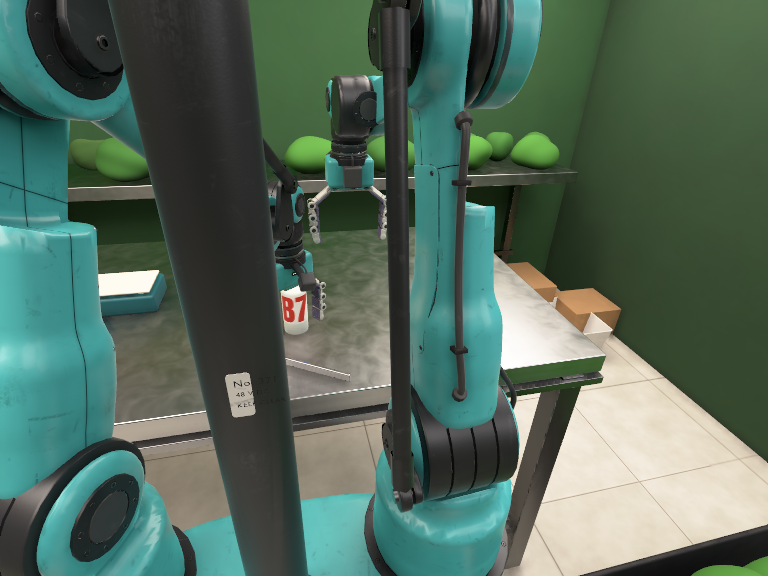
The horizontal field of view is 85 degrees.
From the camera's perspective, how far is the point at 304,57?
2117 millimetres

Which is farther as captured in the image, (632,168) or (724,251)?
(632,168)

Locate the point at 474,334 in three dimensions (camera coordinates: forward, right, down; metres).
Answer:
(0.347, 0.075, 0.038)

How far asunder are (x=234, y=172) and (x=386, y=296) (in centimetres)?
97.9

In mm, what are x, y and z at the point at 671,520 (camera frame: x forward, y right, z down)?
(1510, 1035, 837)

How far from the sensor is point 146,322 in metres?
1.013

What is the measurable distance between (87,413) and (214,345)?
0.629ft

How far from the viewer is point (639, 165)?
7.333ft

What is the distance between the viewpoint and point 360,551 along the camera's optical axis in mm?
479

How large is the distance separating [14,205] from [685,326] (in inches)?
97.82

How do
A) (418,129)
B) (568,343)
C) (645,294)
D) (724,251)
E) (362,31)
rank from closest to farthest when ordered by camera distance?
1. (418,129)
2. (568,343)
3. (724,251)
4. (362,31)
5. (645,294)

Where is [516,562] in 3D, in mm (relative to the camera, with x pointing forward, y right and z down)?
(1340, 423, 877)

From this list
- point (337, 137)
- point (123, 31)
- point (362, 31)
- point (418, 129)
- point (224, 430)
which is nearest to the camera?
point (123, 31)

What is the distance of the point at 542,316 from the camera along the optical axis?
1.092 metres

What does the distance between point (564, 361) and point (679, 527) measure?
3.583 ft

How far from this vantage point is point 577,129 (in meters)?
2.655

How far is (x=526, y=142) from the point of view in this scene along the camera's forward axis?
2.223 meters

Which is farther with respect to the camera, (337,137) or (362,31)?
(362,31)

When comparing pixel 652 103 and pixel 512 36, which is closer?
pixel 512 36

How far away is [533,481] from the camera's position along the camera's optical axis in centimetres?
113.3

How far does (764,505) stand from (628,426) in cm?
49.3

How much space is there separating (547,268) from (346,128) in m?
2.806

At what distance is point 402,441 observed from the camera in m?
0.320
